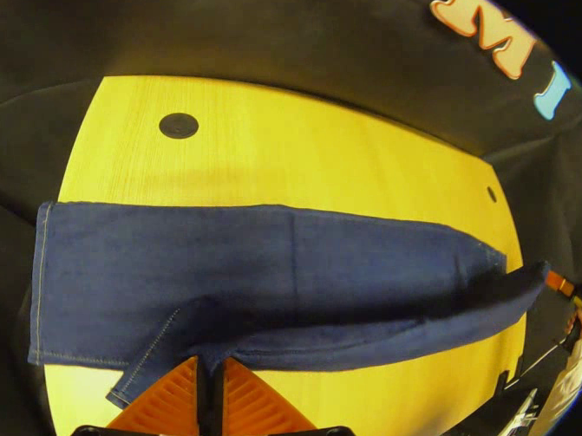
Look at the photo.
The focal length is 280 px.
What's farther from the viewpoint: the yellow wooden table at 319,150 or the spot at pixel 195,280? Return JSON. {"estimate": "yellow wooden table at 319,150"}
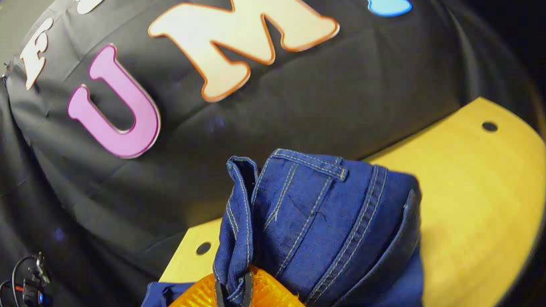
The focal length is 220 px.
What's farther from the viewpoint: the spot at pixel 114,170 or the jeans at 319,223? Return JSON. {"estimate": "spot at pixel 114,170"}
